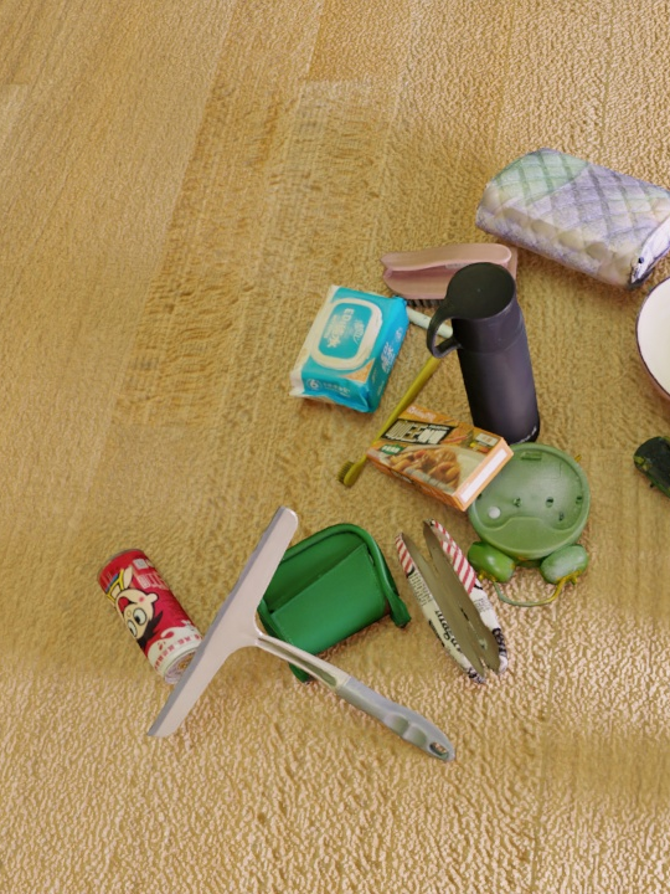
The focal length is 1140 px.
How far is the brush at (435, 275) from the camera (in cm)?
121.8
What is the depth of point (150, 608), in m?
1.067
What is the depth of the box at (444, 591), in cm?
105.0
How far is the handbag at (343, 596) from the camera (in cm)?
107.2
